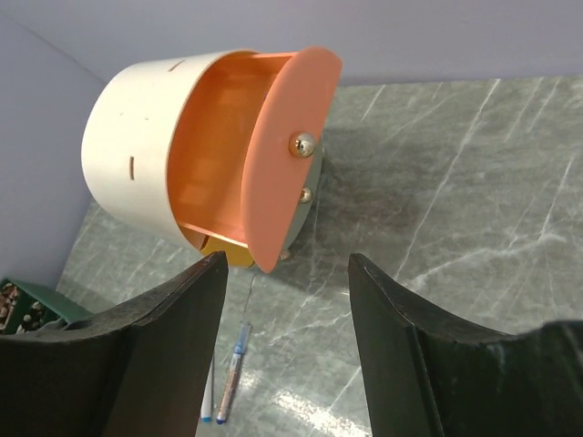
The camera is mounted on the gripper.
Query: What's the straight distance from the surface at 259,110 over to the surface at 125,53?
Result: approximately 478 mm
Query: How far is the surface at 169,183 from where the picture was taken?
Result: approximately 392 mm
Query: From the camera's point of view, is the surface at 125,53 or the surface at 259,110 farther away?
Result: the surface at 125,53
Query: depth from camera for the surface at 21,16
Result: approximately 676 mm
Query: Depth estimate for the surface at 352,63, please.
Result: approximately 515 mm
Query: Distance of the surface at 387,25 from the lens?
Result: approximately 427 mm
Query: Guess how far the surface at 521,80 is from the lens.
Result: approximately 434 mm
